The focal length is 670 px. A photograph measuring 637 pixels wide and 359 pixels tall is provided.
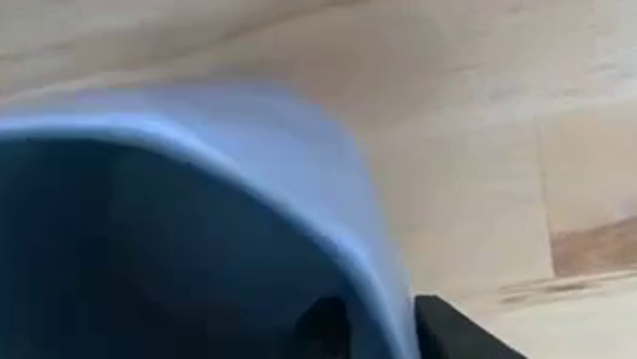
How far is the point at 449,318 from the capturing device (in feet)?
0.310

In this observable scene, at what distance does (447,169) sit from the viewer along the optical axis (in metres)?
0.172

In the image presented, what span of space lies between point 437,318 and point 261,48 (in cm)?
9.6

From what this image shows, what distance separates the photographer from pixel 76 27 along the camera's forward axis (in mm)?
170

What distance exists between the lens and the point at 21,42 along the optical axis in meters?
0.173

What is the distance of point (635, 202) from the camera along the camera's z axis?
170mm

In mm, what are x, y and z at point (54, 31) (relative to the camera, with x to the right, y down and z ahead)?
(-68, -38, 171)

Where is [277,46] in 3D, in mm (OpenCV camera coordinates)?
(-10, -33, 167)

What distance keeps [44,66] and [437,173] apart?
10.6cm

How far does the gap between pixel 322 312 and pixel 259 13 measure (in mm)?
93

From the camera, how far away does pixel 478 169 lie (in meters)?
0.171

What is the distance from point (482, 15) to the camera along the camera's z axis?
6.33 inches

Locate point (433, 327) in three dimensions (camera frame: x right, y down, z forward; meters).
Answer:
(0.016, 0.020, 0.090)

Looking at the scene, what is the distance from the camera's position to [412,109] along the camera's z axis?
0.169 meters

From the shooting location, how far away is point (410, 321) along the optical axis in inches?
3.65

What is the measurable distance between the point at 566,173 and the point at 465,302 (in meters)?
0.044

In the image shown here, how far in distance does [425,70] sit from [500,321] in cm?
7.2

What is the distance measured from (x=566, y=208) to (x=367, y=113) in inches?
2.25
